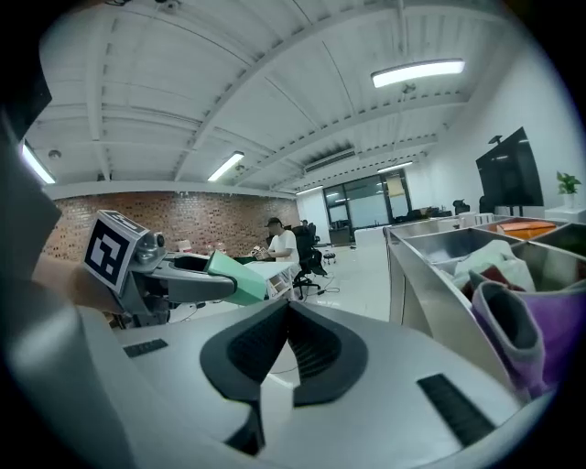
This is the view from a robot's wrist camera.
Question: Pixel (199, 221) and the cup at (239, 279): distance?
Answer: 337 cm.

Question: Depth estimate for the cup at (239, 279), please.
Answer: 16 cm.

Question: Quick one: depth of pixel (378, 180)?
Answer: 379 cm.

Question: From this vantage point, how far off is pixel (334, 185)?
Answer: 433 cm.

